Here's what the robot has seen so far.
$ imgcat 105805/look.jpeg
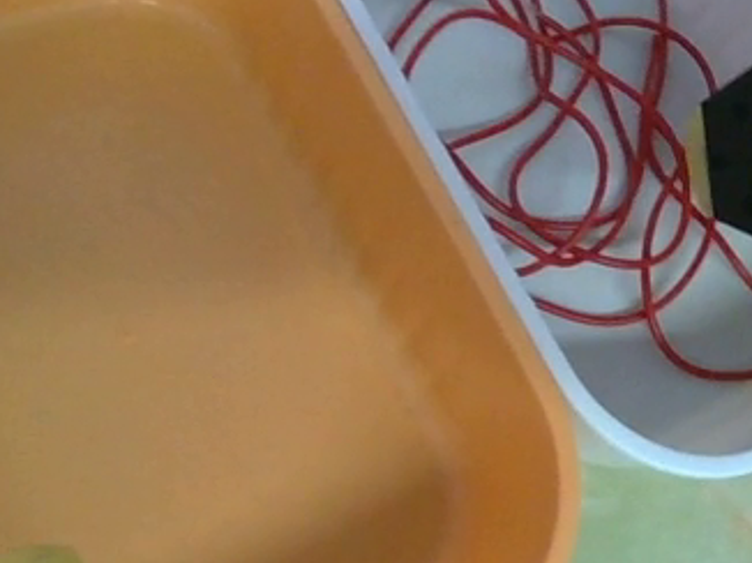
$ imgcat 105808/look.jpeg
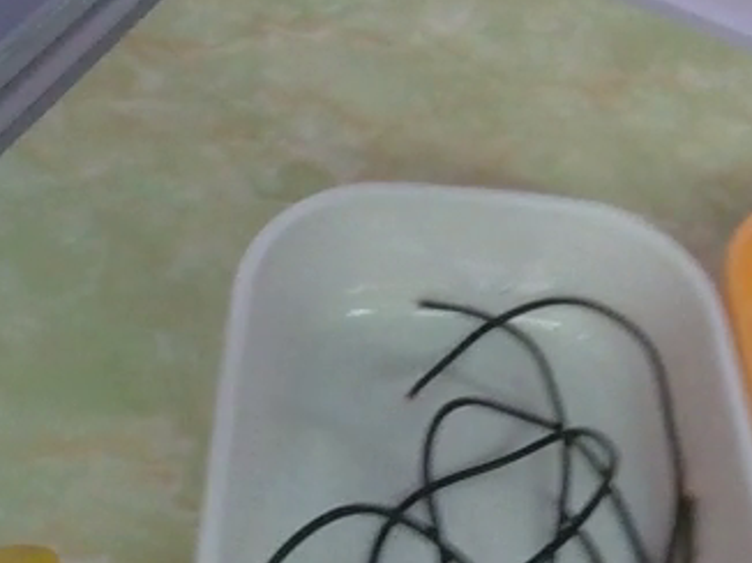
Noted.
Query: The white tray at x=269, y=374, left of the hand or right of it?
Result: left
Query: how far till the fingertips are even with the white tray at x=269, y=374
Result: approx. 6.9 inches
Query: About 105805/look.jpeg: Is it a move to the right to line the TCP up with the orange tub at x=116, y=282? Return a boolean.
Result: false
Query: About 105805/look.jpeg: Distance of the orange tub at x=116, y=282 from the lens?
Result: approx. 10.4 inches
